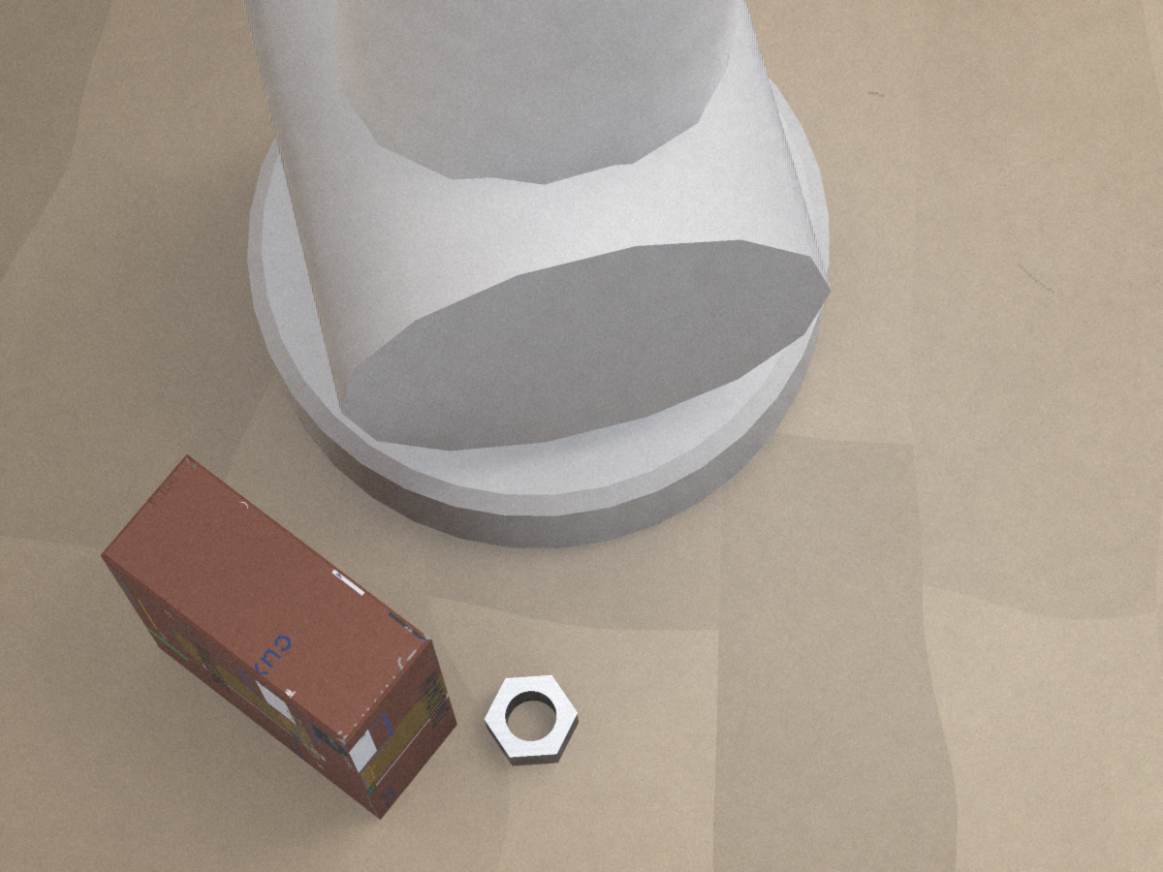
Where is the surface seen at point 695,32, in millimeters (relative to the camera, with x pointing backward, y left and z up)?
(-581, -22, 76)

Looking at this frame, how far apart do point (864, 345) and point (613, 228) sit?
0.565 feet

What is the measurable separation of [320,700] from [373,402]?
0.065m

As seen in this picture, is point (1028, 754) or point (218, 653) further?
point (1028, 754)

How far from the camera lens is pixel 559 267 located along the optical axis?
612 mm

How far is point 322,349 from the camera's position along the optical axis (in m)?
0.738

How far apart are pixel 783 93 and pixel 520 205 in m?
0.195

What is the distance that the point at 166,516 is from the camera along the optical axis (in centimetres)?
67.6

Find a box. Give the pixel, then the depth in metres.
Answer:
(284,636), 0.667 metres

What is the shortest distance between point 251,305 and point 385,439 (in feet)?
0.365

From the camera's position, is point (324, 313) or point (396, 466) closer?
point (324, 313)

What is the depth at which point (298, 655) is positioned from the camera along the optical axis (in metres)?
0.665

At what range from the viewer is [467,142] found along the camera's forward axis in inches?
23.77

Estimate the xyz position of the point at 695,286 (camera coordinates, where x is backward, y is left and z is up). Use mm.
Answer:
(-640, -24, 31)

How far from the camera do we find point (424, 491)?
0.729m

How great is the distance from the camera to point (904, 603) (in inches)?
29.51

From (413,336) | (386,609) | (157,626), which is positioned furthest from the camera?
(157,626)

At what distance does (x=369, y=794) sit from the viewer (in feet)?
2.324
